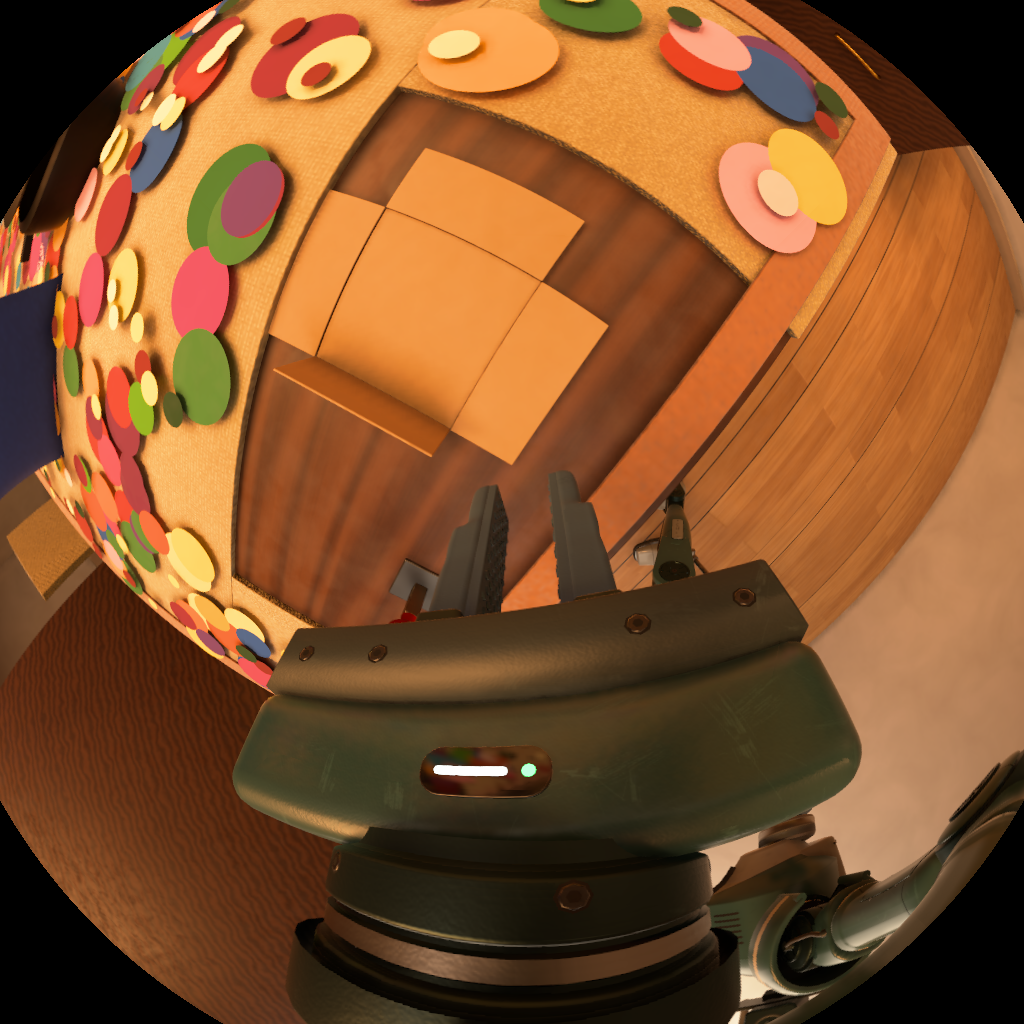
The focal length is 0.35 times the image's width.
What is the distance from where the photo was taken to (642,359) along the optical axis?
250 mm

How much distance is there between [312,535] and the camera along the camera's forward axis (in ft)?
1.170

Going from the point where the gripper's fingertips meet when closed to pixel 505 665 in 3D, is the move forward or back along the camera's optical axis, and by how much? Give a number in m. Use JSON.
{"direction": "back", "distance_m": 0.096}

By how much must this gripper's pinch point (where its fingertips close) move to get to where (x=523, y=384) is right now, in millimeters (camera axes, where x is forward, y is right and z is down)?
(110, 2, -93)

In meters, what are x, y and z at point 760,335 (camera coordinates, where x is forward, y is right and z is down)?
(0.211, 0.199, -0.142)

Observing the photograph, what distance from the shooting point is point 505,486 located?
12.38 inches

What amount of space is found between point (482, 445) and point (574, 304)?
0.445ft

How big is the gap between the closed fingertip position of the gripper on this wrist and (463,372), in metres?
0.157

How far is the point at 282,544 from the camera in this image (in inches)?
14.47

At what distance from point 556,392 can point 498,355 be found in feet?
0.175

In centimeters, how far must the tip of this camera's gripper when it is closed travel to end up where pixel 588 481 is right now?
16.8

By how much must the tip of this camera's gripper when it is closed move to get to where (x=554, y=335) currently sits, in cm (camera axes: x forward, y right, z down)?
(8.9, 2.5, -12.6)

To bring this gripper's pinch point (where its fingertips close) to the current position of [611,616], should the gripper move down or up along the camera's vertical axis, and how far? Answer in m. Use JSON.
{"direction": "down", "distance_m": 0.024}

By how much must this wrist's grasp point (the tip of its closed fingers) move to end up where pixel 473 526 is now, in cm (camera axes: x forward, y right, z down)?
(-3.1, -2.0, 1.1)

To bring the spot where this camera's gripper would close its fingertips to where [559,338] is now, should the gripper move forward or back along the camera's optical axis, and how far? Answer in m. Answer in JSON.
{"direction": "forward", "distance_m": 0.090}

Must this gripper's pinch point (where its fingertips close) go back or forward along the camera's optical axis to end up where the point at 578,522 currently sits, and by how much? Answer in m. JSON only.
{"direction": "back", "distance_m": 0.044}

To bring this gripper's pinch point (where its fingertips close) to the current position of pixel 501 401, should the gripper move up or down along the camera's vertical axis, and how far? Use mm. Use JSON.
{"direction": "up", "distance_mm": 81}

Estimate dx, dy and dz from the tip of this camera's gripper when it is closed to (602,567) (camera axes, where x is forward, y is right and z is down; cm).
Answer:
(-6.4, 1.7, 2.0)

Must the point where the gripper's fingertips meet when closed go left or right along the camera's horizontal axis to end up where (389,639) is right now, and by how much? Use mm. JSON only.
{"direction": "left", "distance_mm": 32}

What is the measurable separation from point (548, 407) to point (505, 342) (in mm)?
61
